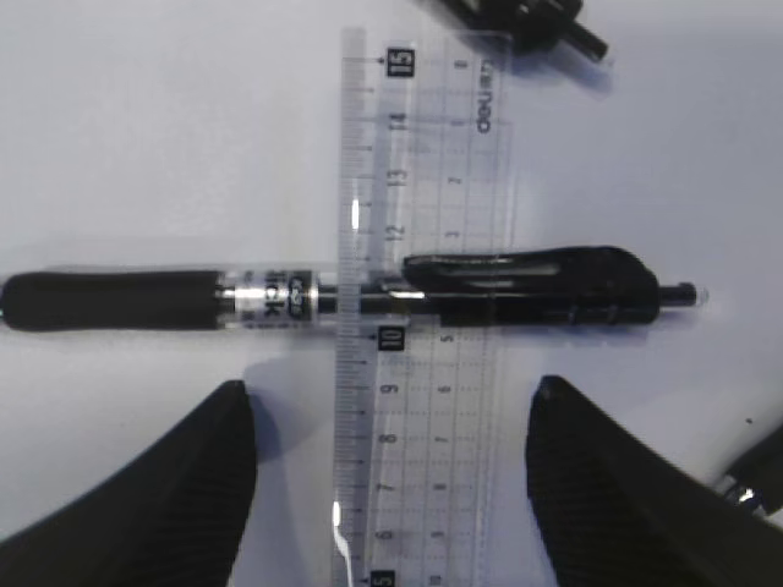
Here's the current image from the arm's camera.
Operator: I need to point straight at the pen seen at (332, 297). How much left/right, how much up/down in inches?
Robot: left by 0.4 inches / up by 0.8 inches
